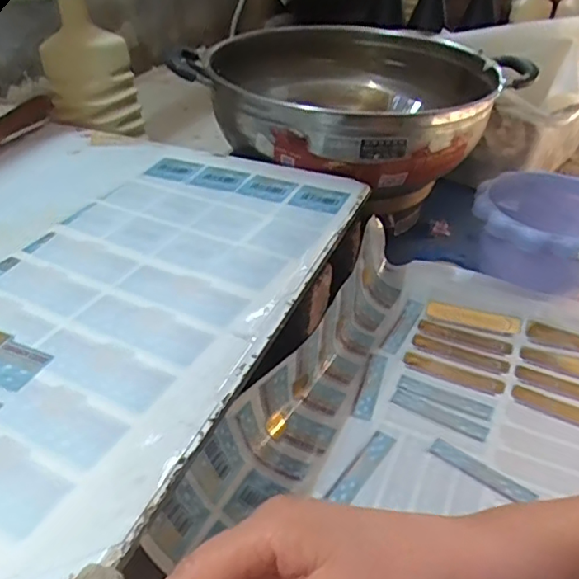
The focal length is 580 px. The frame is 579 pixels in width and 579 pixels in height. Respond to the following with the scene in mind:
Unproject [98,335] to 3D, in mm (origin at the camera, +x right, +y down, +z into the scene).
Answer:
(-125, 30, 377)

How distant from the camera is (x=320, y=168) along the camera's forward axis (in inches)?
22.13

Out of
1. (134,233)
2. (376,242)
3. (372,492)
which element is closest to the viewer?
(372,492)

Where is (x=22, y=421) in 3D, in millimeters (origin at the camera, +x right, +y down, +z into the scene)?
(-149, 73, 321)

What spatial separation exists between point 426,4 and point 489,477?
98.3cm

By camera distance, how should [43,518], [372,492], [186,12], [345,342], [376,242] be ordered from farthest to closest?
[186,12]
[376,242]
[345,342]
[372,492]
[43,518]

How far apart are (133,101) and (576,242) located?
1.673 feet

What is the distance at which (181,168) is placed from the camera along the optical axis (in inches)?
22.64

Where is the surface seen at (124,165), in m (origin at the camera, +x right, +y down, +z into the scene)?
(-0.167, -0.126, 0.583)

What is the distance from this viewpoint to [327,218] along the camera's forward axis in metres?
0.49

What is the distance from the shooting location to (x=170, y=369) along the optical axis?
1.167 feet

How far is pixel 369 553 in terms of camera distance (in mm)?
219

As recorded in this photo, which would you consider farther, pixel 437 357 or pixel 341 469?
pixel 437 357

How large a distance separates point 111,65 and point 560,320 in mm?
561

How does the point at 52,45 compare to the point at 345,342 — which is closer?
the point at 345,342

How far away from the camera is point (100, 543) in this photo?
26.9cm

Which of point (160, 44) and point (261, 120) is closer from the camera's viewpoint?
point (261, 120)

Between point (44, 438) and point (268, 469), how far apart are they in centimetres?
18.6

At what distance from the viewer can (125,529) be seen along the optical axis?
0.899 feet

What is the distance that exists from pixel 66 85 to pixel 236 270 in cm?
37.4

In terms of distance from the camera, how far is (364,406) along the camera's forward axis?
506 millimetres

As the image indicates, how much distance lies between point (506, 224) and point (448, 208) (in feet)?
0.76

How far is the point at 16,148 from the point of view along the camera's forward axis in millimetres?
607
